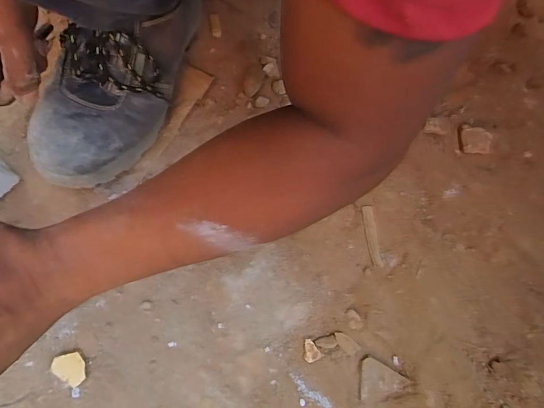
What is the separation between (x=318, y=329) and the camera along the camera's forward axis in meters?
0.36

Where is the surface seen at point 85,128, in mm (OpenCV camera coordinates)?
(-173, -70, 330)

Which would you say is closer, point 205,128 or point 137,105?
point 137,105

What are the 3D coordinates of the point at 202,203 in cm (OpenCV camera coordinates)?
(-3.8, 0.0, 19.5)

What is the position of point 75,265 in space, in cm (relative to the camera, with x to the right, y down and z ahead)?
(-11.2, 3.5, 20.4)

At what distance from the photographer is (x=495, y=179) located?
1.270 feet

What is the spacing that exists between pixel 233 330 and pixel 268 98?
25.4cm

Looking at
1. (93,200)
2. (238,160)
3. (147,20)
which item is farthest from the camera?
(93,200)

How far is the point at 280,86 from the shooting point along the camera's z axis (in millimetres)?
402

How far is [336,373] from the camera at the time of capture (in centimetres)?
35.7

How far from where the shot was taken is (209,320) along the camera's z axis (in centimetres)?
35.8

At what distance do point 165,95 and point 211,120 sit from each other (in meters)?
0.06

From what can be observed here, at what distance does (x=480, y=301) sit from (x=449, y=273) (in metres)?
0.05

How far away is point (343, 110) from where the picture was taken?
161 millimetres

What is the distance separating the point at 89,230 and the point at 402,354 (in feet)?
1.04

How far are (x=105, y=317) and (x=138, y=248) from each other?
8.27 inches

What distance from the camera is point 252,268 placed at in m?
0.36

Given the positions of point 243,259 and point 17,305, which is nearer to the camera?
point 17,305

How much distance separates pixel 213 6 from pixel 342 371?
44.5 cm

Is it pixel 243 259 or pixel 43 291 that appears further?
pixel 243 259

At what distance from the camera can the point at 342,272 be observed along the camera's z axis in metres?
0.37

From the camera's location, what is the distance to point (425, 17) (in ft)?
0.41

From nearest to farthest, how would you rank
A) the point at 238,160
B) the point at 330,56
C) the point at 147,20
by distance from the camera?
1. the point at 330,56
2. the point at 238,160
3. the point at 147,20
